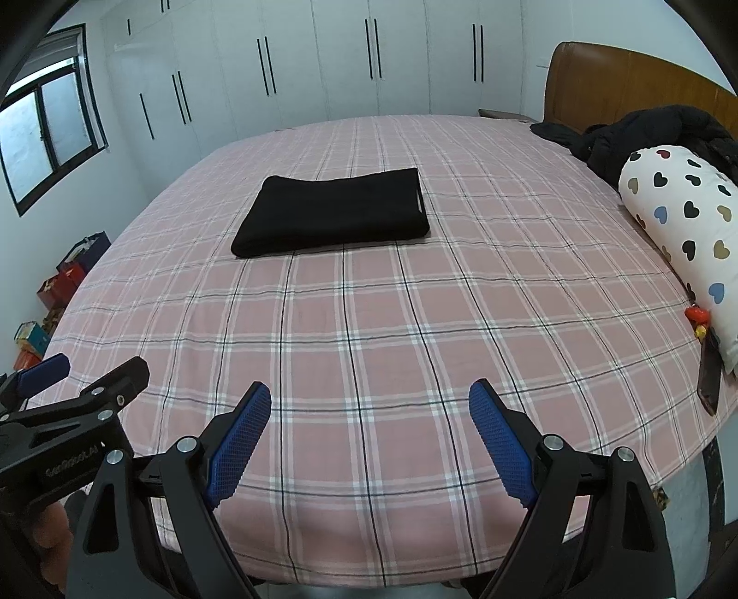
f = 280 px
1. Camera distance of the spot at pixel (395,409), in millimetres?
The estimated depth of the spot at pixel (395,409) from the camera is 277 mm.
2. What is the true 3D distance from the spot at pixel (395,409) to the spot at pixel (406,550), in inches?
Going straight from the spot at pixel (395,409) to the spot at pixel (406,550) covers 5.7 in.
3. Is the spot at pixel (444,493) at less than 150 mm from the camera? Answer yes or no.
No.
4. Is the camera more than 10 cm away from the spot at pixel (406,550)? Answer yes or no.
Yes.
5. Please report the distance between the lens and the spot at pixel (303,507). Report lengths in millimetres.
The spot at pixel (303,507) lies at roughly 213 mm from the camera.
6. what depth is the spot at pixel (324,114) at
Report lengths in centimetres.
Along the camera's viewing axis, the spot at pixel (324,114) is 170.4 cm out.
